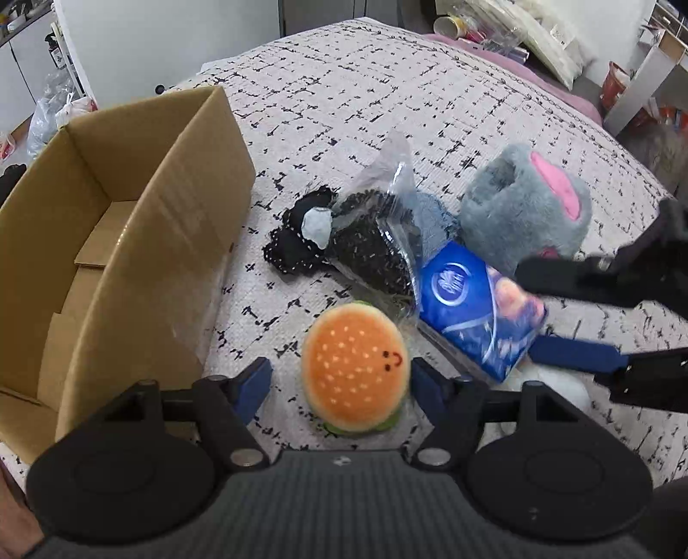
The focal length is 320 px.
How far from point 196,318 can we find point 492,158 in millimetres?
265

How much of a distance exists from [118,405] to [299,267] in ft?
0.41

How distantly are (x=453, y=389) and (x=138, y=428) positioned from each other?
95 millimetres

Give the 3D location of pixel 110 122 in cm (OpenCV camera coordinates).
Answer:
(-15.6, -11.2, 15.4)

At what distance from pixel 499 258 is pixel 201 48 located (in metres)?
1.40

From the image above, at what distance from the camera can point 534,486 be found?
1.73 inches

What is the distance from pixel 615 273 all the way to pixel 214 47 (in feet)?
4.88

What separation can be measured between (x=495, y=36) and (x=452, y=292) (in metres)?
0.66

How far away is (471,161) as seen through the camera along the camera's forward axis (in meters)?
0.24

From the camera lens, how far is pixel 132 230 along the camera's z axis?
0.09 m

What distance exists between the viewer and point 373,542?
0.04 m

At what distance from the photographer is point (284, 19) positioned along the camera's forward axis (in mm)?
1081

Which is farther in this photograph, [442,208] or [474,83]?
[474,83]

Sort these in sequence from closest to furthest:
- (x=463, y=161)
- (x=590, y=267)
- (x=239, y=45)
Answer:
(x=590, y=267) < (x=463, y=161) < (x=239, y=45)

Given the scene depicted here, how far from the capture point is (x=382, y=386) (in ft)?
0.41

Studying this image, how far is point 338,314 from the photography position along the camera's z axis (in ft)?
0.46

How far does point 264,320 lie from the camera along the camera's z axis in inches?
6.90

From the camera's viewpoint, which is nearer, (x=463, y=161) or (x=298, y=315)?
(x=298, y=315)

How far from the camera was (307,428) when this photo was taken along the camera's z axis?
14.4cm

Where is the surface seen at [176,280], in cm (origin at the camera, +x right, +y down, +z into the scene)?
(-7.1, -0.3, 12.5)

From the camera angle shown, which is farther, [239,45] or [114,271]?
[239,45]

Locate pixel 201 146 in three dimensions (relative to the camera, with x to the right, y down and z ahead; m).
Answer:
(-0.066, -0.067, 0.131)

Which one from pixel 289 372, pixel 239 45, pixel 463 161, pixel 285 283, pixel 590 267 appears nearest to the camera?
pixel 590 267
